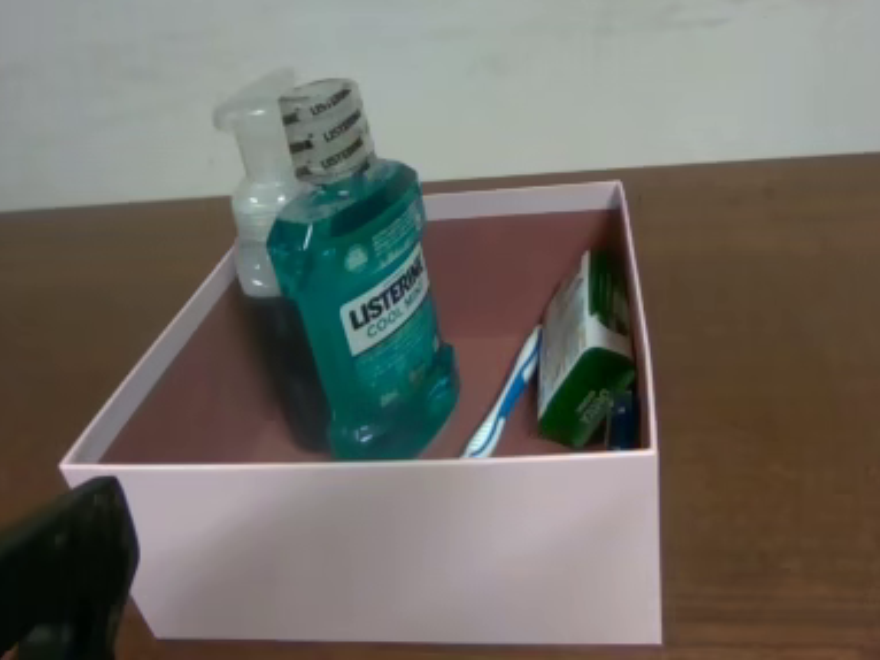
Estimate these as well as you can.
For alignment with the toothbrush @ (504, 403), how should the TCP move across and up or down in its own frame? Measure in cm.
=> right 0.6 cm / down 15.5 cm
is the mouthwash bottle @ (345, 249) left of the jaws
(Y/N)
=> Y
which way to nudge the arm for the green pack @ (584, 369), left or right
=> right
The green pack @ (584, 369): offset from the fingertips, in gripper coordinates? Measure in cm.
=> right 3.9 cm / down 11.1 cm / forward 19.8 cm
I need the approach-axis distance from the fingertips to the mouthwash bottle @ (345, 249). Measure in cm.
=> 19.0 cm
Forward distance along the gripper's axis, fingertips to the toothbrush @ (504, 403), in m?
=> 0.234 m
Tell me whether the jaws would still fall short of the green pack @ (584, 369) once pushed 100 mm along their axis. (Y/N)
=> Y
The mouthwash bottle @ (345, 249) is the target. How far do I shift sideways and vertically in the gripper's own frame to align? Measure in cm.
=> left 5.7 cm / down 5.1 cm
